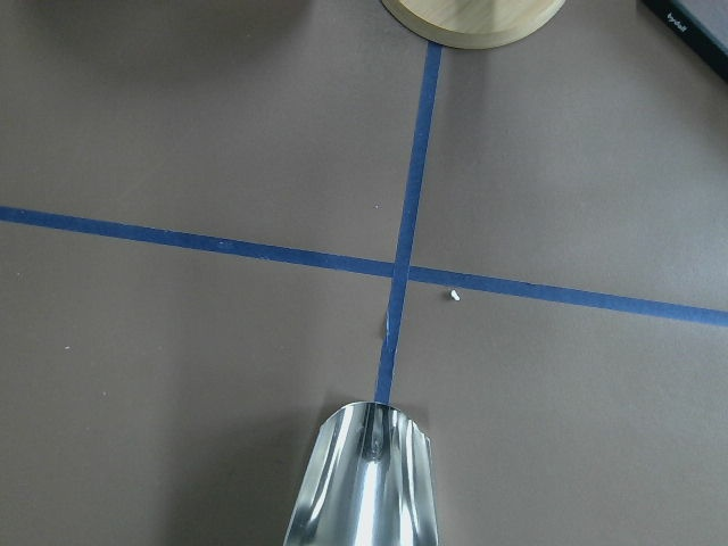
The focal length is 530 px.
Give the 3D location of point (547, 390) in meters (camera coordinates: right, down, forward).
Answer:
(0.122, 0.080, 0.353)

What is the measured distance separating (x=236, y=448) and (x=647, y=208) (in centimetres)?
32.1

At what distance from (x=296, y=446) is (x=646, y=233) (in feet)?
0.906

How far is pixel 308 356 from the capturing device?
0.353m

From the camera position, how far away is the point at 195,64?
359 millimetres

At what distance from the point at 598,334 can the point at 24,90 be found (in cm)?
42.4

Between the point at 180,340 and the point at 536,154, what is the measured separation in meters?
0.272

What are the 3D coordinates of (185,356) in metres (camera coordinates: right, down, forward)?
(-0.120, 0.057, 0.353)

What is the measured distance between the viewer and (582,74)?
359 millimetres

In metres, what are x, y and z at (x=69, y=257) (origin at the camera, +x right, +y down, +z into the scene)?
(-0.199, -0.009, 0.355)

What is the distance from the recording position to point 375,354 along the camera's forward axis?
0.353m

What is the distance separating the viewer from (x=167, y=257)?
13.98 inches

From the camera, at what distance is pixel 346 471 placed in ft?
1.087

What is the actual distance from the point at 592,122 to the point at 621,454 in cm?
22.5

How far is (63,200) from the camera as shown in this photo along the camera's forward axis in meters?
0.356

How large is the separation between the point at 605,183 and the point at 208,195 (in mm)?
269

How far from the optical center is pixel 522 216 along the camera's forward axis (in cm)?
35.6

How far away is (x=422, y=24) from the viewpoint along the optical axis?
352mm
